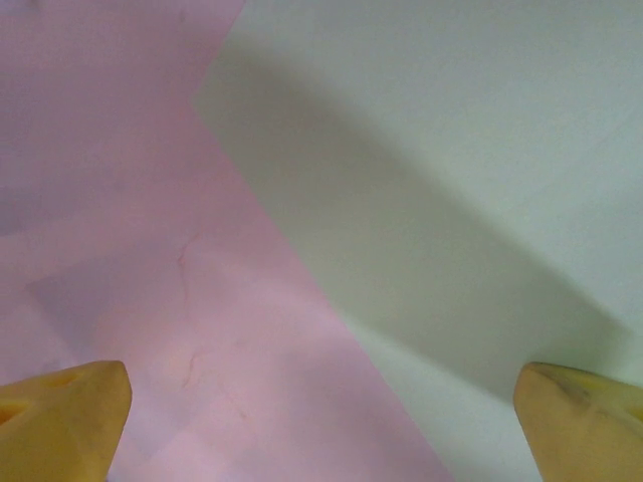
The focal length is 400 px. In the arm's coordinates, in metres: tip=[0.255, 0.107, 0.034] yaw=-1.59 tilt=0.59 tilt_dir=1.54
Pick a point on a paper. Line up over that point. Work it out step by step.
Paper: at (144, 258)
Where the gripper would land: (371, 329)
Gap right in the picture ≈ -0.110 m
Gap up in the picture ≈ -0.011 m (as if seen from straight overhead; perspective puts the point's pixel above the landing spot)
Picture right, in the arm's axes = (cos(yaw), sin(yaw)) = (cos(-1.59), sin(-1.59)) = (-0.019, -1.000)
Picture up, in the arm's axes = (-sin(yaw), cos(yaw)) = (1.000, -0.019)
Move = gap right × picture right + gap up × picture up = -0.110 × (-0.019, -1.000) + (-0.011) × (1.000, -0.019) = (-0.009, 0.110) m
Goal = tip + move = (0.255, 0.107) + (-0.009, 0.110) = (0.246, 0.217) m
Length of the move = √((-0.009)² + 0.110²) = 0.110 m
Already lined up (within 0.02 m)? 0.110 ≥ 0.02, so no
